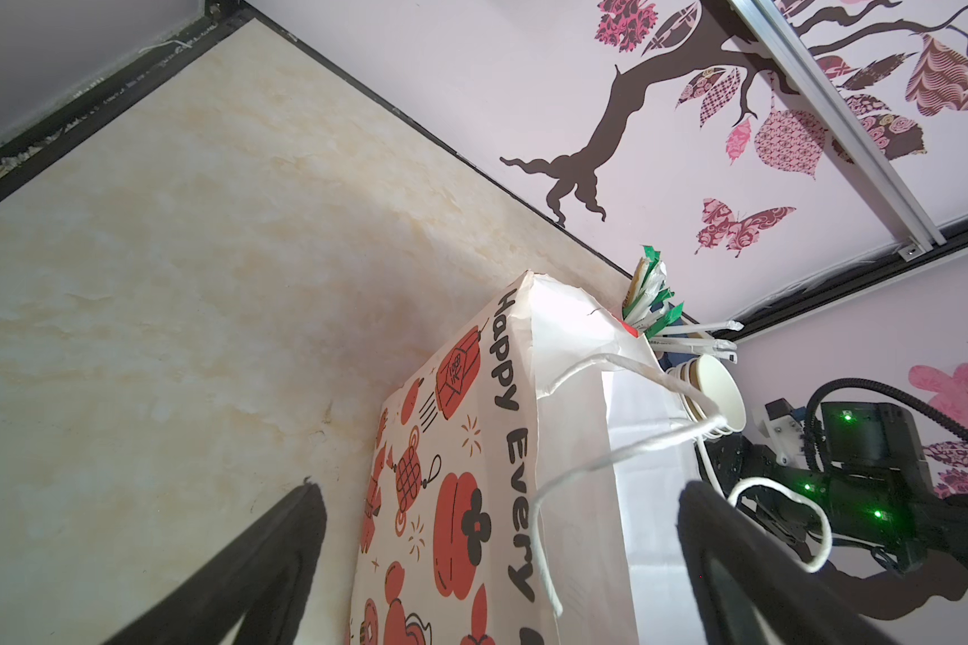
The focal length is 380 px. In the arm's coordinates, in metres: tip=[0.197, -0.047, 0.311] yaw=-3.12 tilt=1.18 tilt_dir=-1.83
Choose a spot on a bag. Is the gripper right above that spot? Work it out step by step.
Bag: at (466, 497)
Spot straight below the gripper: (288, 562)
Error right in the image: about 0.051 m
Error up in the image: about 0.022 m
Image right, in the arm's axes = (cos(yaw), sin(yaw)) = (cos(-3.12), sin(-3.12)) = (-1.000, -0.022)
Image up, in the arm's axes = (-sin(yaw), cos(yaw)) = (0.022, -1.000)
Move = error right * image right + error up * image up = 0.051 * (-1.000, -0.022) + 0.022 * (0.022, -1.000) = (-0.051, -0.023) m
New position = tip + move = (0.197, -0.047) + (-0.051, -0.023) = (0.146, -0.070) m
Length of the move = sqrt((-0.051)^2 + (-0.023)^2) = 0.056 m
Lined up (within 0.02 m)? 0.056 >= 0.02, so no
